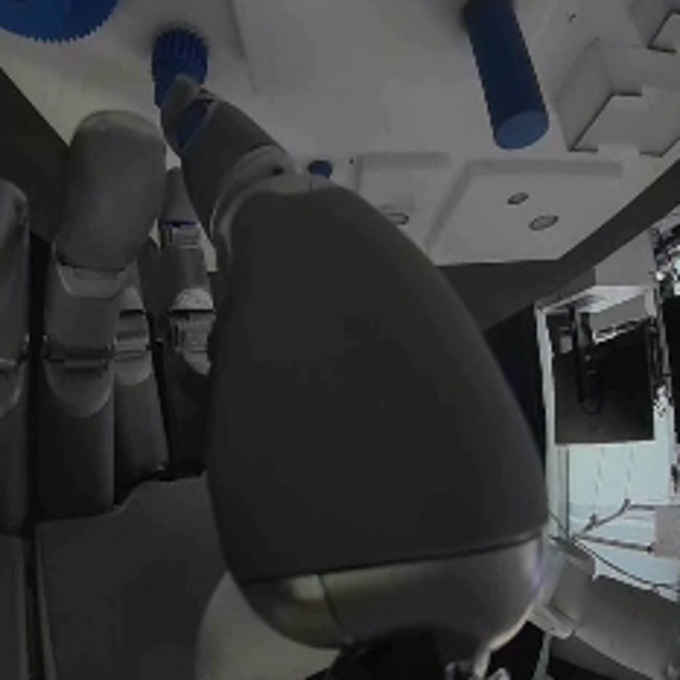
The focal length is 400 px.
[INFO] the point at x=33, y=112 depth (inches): 5.4
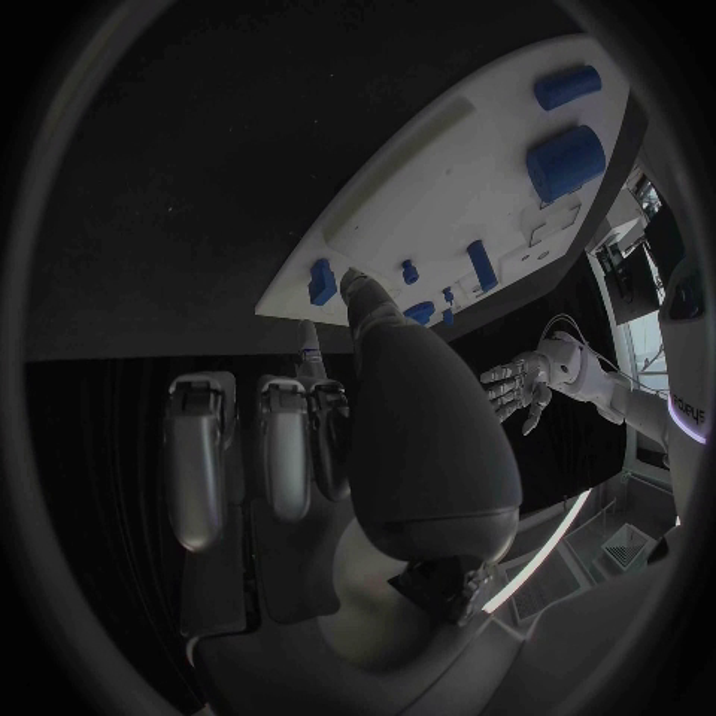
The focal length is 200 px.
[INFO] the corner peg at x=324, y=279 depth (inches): 5.9
